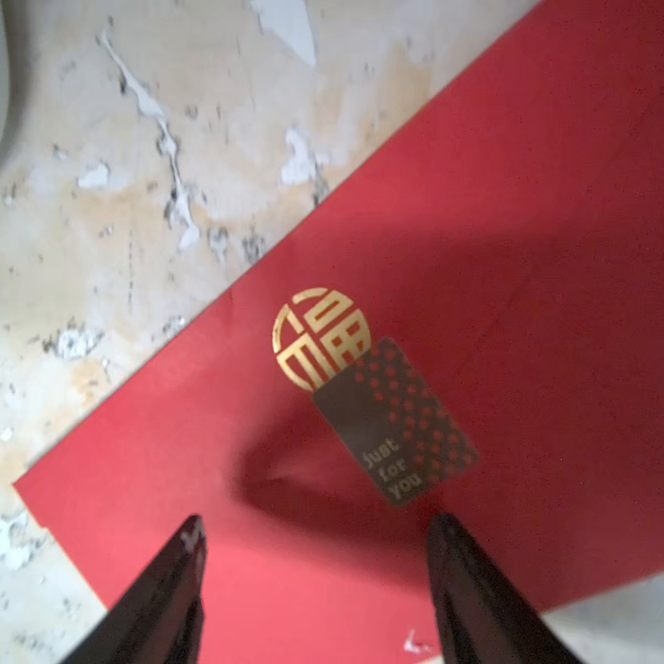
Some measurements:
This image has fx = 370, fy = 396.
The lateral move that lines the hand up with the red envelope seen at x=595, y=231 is 0.061 m right.
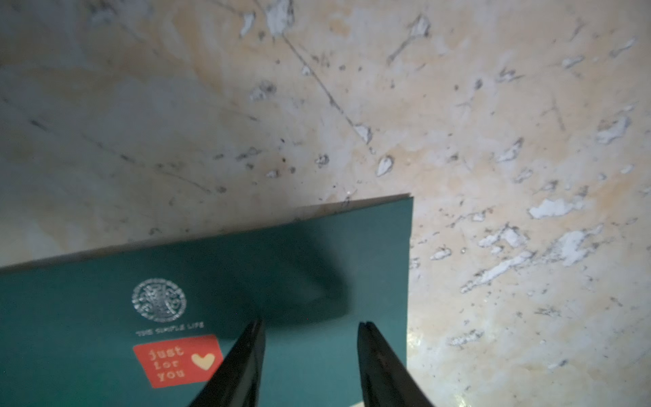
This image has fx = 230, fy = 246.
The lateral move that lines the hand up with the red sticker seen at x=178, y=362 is 0.064 m left.
